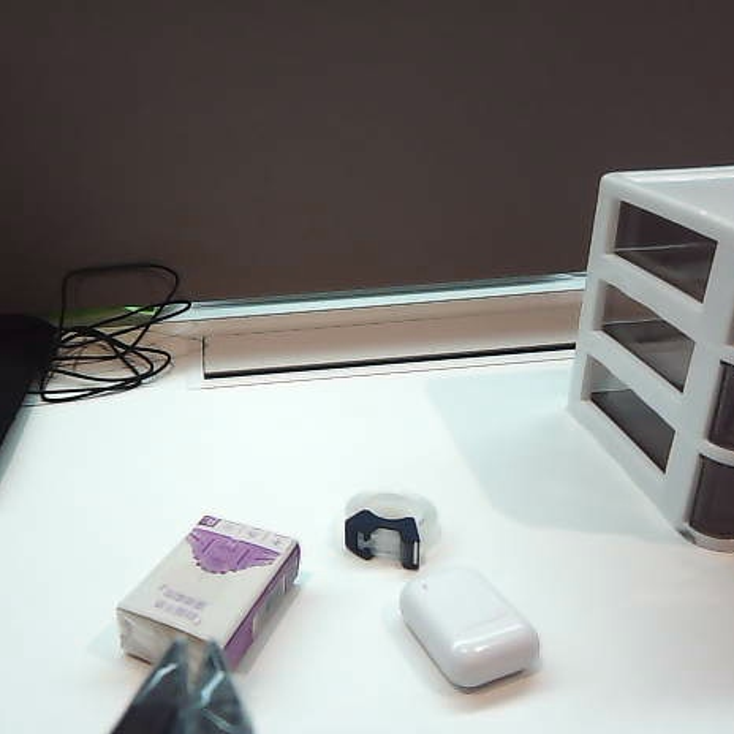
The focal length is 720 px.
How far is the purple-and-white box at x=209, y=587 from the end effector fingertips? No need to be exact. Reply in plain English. Measured from the fingertips, the purple-and-white box is 22 centimeters away.
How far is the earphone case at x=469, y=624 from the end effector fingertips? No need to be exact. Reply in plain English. Measured from the fingertips, the earphone case is 23 centimeters away.
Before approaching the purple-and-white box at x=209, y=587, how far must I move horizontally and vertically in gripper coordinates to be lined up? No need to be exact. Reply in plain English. The alignment correction needed for the purple-and-white box at x=209, y=587 in the end effector's frame is 2 centimeters to the left and 15 centimeters down.
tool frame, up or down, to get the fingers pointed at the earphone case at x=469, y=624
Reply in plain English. For pointing at the earphone case at x=469, y=624, the required vertical shift in gripper coordinates is down.
